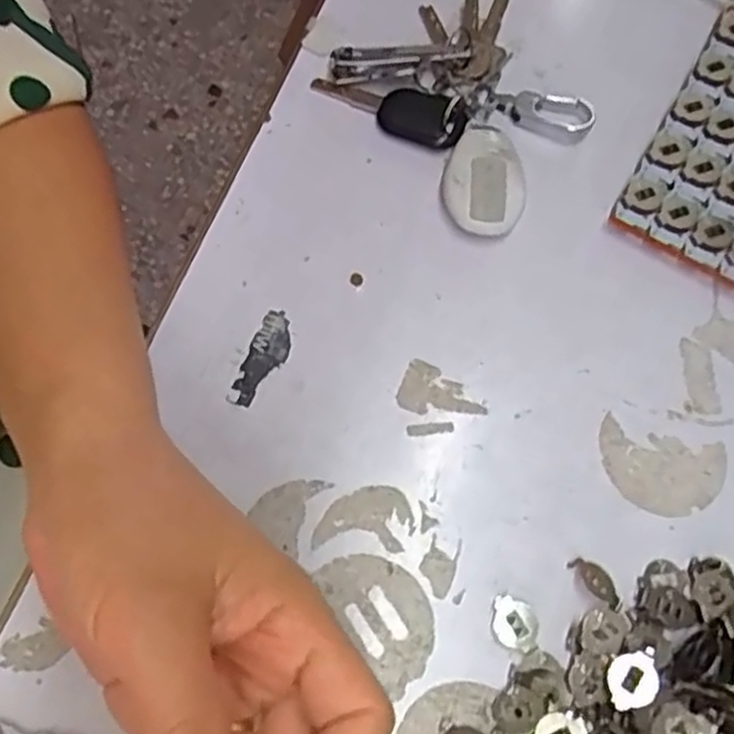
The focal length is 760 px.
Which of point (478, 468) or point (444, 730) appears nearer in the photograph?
point (444, 730)

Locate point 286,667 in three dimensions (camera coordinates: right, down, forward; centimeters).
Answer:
(-2.3, 8.4, 21.3)

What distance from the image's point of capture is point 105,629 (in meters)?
0.192

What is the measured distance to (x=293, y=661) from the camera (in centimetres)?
21.2

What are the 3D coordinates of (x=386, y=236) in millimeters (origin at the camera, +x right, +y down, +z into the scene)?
(9, -60, 351)

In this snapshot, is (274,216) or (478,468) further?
(274,216)

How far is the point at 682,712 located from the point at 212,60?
52.22 inches

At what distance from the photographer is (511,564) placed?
0.982ft

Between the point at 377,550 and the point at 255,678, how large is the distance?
0.088 m

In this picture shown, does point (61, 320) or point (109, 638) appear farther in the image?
point (61, 320)

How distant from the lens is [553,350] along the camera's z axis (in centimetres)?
33.3

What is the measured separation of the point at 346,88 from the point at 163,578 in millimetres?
269

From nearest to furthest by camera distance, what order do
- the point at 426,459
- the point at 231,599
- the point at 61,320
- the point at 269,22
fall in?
the point at 231,599, the point at 61,320, the point at 426,459, the point at 269,22

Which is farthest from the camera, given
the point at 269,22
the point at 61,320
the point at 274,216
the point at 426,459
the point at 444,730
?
the point at 269,22

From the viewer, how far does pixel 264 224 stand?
1.156 ft

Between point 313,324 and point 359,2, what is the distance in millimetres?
318

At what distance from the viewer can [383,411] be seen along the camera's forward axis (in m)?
0.321

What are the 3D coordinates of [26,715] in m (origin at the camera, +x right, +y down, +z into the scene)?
(-0.120, 0.122, 0.267)

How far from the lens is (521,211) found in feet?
1.132

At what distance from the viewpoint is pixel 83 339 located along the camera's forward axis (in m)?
0.250

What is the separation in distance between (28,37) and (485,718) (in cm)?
31.7

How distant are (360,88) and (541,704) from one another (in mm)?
288

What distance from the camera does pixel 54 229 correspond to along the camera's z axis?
271 millimetres
